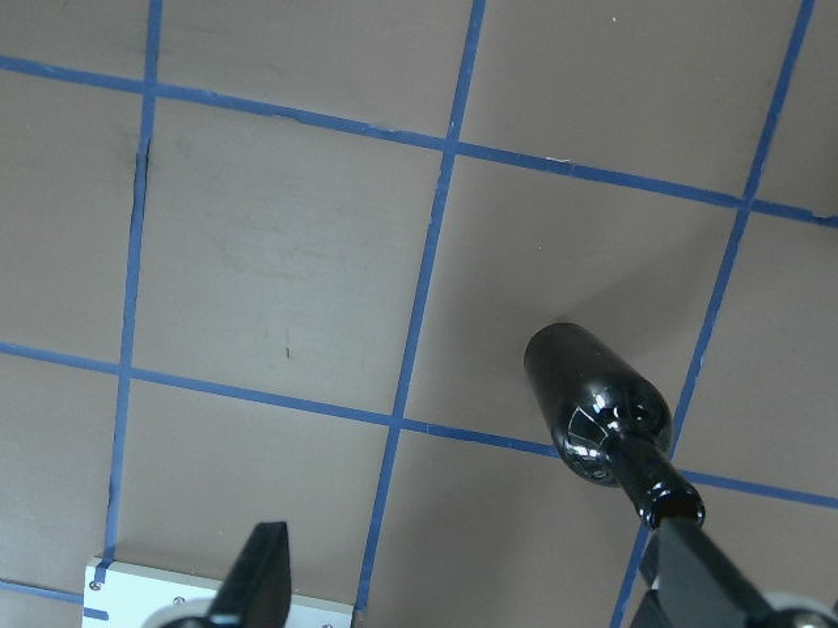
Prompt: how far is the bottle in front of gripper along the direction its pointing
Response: Around 184 millimetres to go.

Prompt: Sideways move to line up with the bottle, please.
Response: Close to 94 millimetres to the right.

